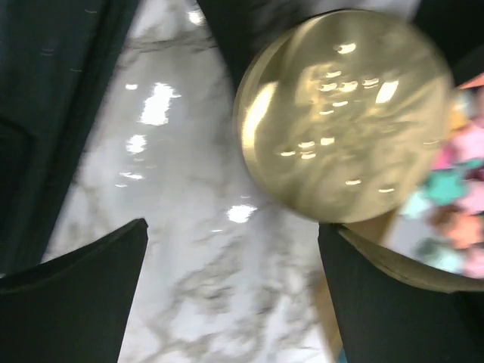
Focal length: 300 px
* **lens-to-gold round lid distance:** 11.2 cm
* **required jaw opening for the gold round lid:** 8.2 cm
